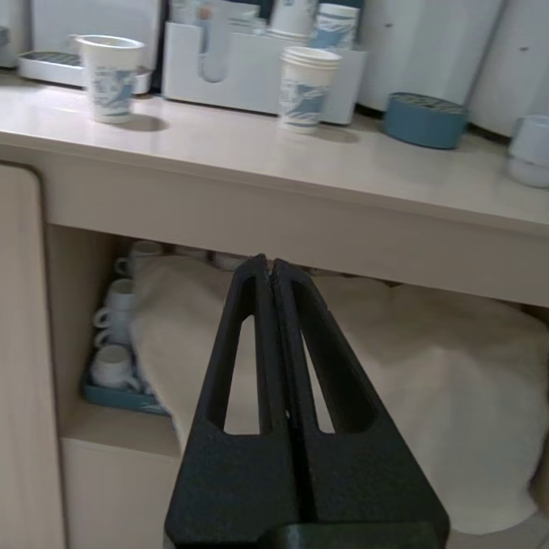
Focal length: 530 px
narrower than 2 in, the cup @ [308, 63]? No.
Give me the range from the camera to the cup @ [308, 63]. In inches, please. 26.6 in.
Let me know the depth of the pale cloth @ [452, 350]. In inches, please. 32.5 in.
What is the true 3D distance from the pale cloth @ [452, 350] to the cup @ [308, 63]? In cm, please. 48.0 cm.
